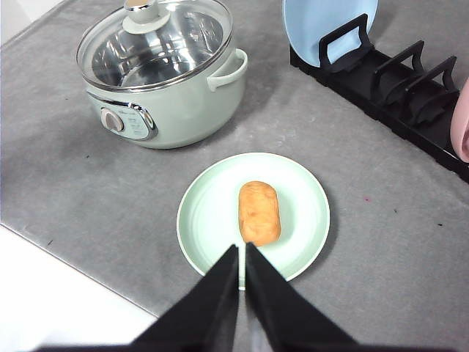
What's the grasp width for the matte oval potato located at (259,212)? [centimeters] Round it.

5

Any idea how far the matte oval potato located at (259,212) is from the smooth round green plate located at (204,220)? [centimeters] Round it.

9

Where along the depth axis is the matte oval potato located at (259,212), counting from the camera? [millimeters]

398

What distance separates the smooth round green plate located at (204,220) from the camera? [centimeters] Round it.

45

